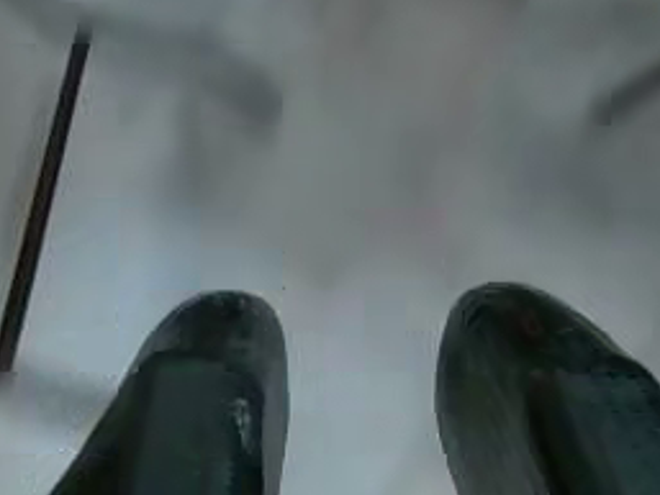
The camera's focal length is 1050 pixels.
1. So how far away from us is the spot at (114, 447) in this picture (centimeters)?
6.8 cm.
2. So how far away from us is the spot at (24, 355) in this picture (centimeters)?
99.9 cm.
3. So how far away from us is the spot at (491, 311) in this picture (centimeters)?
9.3 cm.
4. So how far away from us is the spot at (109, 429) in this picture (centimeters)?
7.0 cm.
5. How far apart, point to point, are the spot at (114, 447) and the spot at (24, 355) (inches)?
38.5 in.
